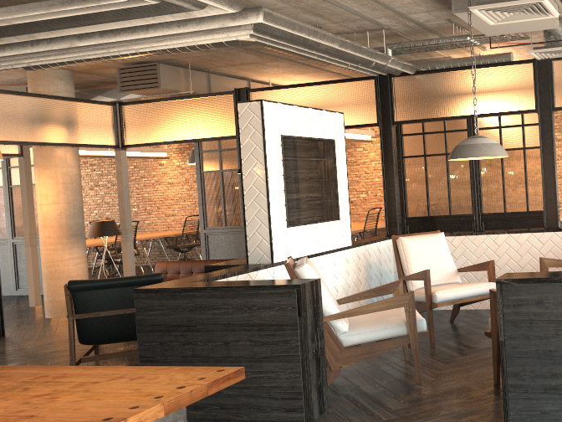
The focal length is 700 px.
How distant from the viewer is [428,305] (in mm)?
5922

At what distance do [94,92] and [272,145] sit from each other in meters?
6.12

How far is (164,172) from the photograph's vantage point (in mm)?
16457

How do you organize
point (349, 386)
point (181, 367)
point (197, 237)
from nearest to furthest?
point (181, 367), point (349, 386), point (197, 237)

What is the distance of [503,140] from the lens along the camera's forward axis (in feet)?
28.7

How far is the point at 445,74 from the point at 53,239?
5.30 meters

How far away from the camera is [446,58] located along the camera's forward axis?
931cm

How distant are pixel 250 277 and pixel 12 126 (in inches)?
190

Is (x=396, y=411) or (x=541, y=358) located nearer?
(x=541, y=358)

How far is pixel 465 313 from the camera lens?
7073 millimetres

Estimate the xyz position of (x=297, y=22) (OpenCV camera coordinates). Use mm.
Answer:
(135, -1565, 6013)

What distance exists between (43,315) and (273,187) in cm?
561

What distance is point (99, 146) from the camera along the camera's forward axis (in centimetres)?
1024

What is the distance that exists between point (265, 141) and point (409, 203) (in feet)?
13.6

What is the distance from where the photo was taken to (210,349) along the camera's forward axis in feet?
15.3

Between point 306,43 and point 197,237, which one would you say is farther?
point 197,237

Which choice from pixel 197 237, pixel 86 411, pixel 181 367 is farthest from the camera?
pixel 197 237

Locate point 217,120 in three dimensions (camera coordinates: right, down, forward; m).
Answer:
(-0.77, -1.18, 9.77)

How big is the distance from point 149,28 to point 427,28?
9.74ft

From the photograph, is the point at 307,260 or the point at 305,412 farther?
the point at 307,260

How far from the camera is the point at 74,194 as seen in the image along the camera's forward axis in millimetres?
10109

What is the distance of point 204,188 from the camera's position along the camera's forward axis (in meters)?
11.3

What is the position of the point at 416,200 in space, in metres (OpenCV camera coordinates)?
(1.79, -0.14, 9.45)
